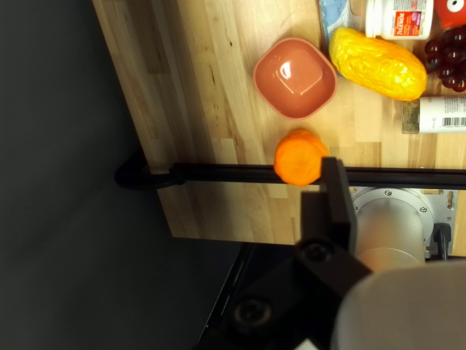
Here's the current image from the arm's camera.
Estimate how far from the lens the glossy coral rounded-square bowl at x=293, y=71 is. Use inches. 20.2 inches.
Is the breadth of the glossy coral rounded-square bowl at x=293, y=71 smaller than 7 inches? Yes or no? Yes.
